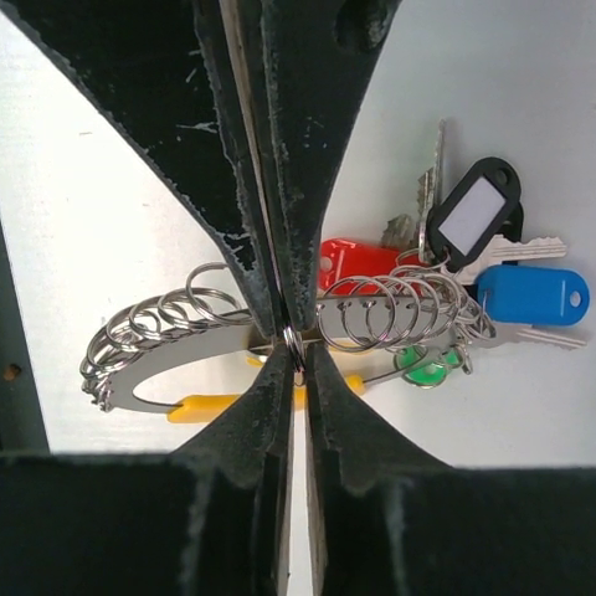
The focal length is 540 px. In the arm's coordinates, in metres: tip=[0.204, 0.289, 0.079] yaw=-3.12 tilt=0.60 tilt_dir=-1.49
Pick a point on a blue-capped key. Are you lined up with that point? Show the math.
Blue-capped key: pixel (527, 294)
Where the gripper would land, going straight down: (308, 290)
Gap right in the image ≈ 0.082 m
Gap up in the image ≈ 0.003 m
Image right, in the arm's axes = (cos(yaw), sin(yaw)) = (cos(-3.12), sin(-3.12)) = (-1.000, -0.022)
Image up, in the arm's axes = (-sin(yaw), cos(yaw)) = (0.022, -1.000)
Move = gap right * image right + gap up * image up = 0.082 * (-1.000, -0.022) + 0.003 * (0.022, -1.000) = (-0.082, -0.005) m
New position = tip + move = (0.204, 0.289) + (-0.082, -0.005) = (0.122, 0.284) m
Distance to move = sqrt((-0.082)^2 + (-0.005)^2) = 0.082 m
Lined up (within 0.02 m)? 0.082 >= 0.02, so no
